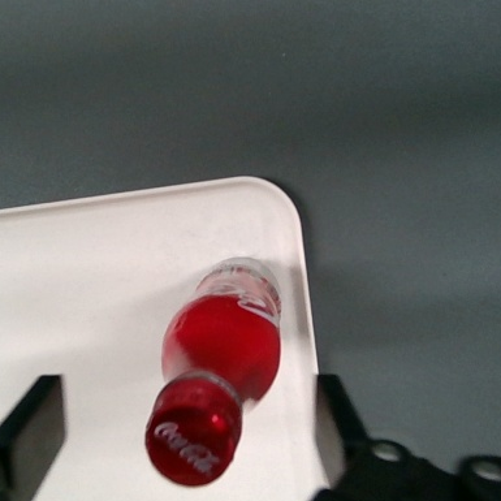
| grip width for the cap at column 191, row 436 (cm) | 2.7 |
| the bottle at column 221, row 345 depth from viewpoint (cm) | 20.5 |
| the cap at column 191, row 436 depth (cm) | 15.1 |
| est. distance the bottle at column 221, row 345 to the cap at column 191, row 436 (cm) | 5.7 |
